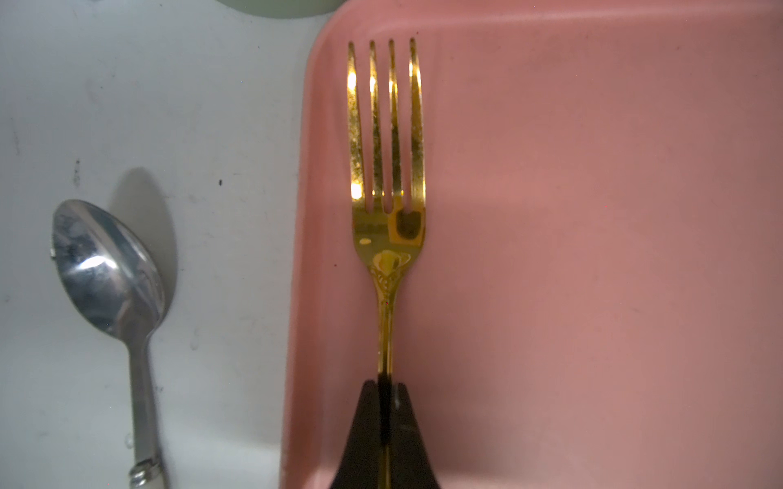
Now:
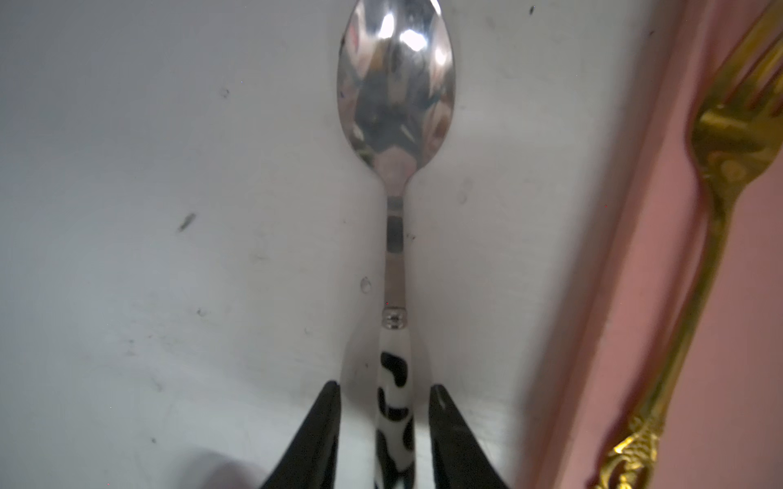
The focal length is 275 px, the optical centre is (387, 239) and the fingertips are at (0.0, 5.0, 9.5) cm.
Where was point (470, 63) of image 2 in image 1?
[183, 233]
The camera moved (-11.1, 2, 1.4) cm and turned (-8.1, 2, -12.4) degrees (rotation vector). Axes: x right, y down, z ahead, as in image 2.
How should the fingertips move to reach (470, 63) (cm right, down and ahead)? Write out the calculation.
Same point in image 1: (183, 233)
Lens distortion: small
With the camera's turn undone = (183, 233) rotated by (8.1, -2, 12.4) degrees = (173, 146)
Parallax in x = 173 - 470 = -297 px
Pixels from centre = 173 - 387 = -214 px
Depth = (focal length * move right - pixels from centre * move ahead) / parallax = (275 * (-11.1) - (-214) * 1.4) / (-297) = (-3052.5 - (-299.6)) / (-297) = -2752.9 / (-297) = 9.3 cm
Right of the camera ~ 2.8 cm
Down from the camera ~ -5.5 cm
Offset = (right, down, depth) - fingertips = (2.8, -5.5, 9.3) - (0.0, 5.0, 9.5) = (2.8, -10.5, -0.2) cm
Would the fingertips close on that exact spot? no
